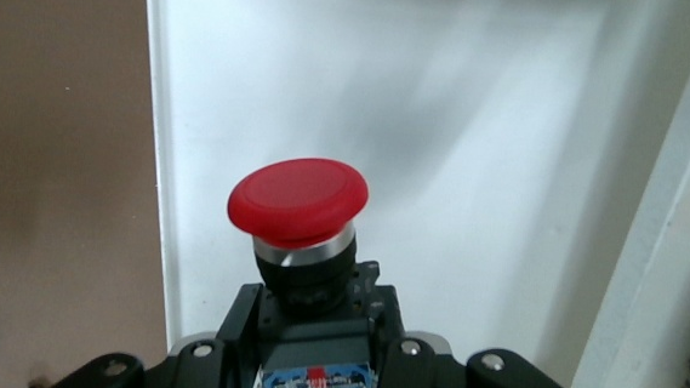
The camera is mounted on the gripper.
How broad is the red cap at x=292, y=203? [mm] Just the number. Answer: 38
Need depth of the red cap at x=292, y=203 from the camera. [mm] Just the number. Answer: 130
